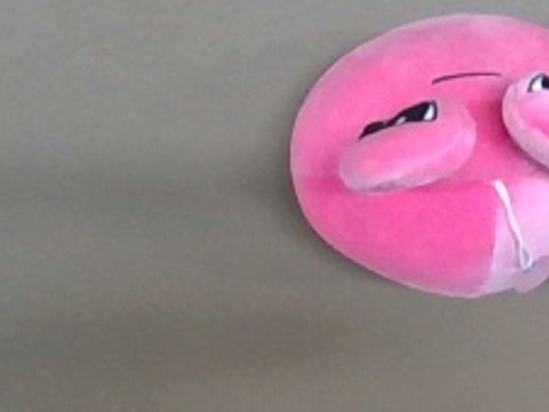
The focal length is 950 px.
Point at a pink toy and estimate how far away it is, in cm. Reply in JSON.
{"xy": [469, 145], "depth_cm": 40.4}
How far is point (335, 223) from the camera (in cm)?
50.0
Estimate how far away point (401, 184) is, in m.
0.415
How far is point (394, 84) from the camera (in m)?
0.472
